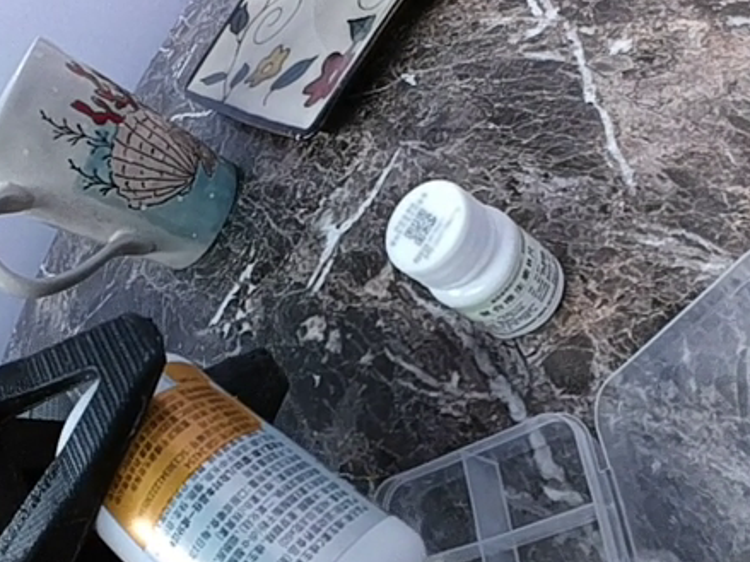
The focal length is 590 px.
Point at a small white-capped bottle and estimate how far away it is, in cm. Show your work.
Pixel: (480, 265)
Edges: (448, 305), (503, 214)
Span in the image = √((503 − 448)² + (305 − 214)²) = 106 px
True span ≈ 2.7 cm
Distance = focal length × true span / span in the image = 590 × 2.7 / 106 = 15.0 cm
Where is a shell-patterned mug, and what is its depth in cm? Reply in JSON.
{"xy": [74, 154], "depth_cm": 24.7}
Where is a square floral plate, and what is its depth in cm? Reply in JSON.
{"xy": [286, 52], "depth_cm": 31.6}
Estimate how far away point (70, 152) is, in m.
0.24
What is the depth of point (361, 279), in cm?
22.5
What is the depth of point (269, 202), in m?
0.29
